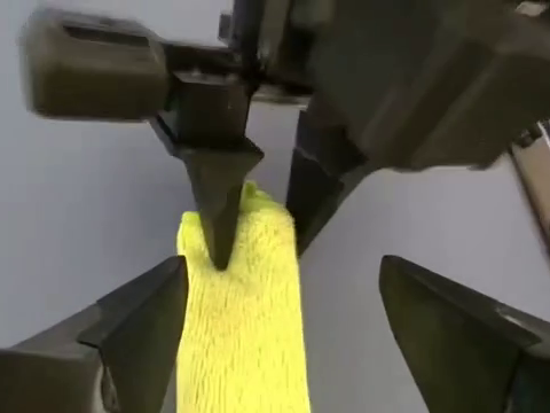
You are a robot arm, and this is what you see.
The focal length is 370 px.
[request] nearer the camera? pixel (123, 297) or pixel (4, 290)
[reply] Pixel (123, 297), I think.
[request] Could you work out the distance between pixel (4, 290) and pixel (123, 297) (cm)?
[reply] It's about 10 centimeters.
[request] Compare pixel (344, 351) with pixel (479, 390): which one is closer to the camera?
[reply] That's pixel (479, 390).
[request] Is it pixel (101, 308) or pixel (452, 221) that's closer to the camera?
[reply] Pretty sure it's pixel (101, 308).
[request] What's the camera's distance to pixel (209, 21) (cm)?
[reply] Close to 24 centimeters.
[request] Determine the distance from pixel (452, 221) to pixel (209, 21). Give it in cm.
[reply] Close to 20 centimeters.
